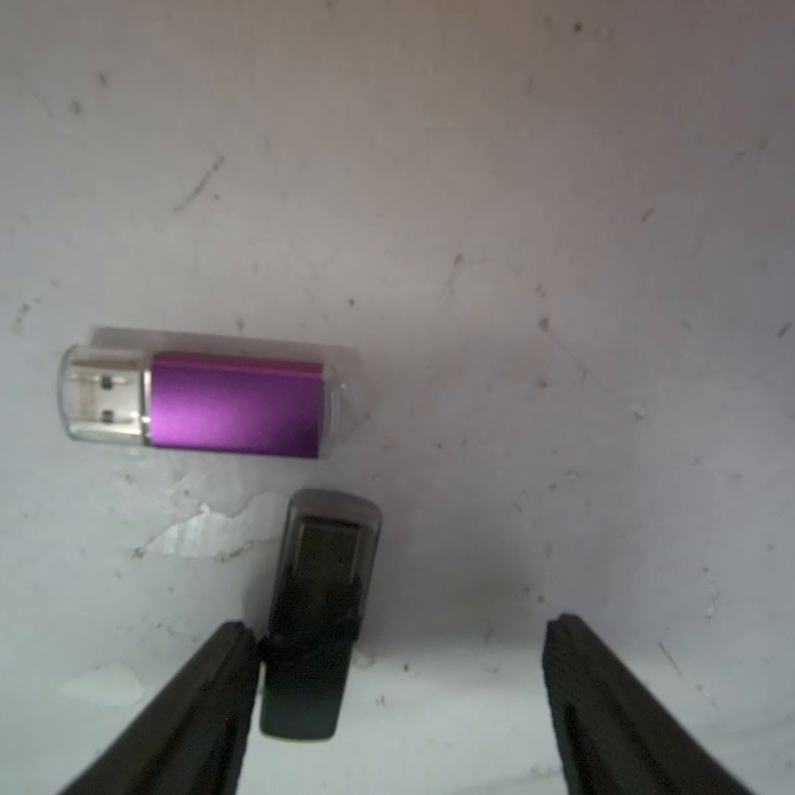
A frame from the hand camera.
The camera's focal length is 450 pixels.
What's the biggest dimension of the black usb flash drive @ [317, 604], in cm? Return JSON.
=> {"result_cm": 5.2}
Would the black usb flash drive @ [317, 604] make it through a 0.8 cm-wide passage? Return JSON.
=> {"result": false}
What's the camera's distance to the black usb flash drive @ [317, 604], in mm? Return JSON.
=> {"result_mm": 89}
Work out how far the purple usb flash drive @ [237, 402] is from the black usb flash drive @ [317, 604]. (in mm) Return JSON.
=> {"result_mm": 41}
